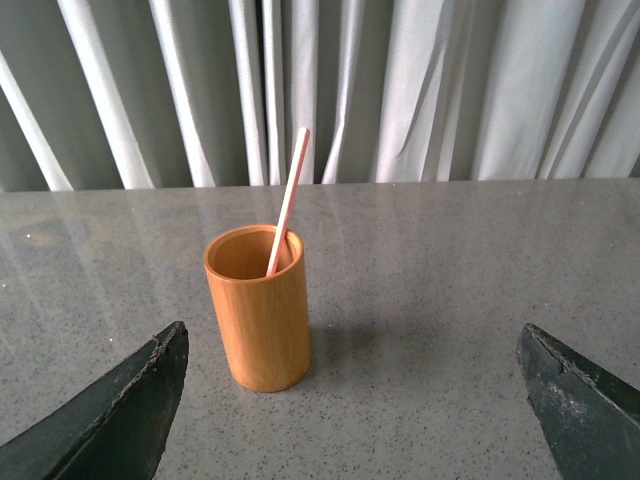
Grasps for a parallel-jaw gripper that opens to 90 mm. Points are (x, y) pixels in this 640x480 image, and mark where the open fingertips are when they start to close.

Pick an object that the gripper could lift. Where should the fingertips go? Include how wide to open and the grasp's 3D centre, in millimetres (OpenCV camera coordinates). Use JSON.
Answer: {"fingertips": [[200, 283], [312, 279]], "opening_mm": 90, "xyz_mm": [-51, 30, 321]}

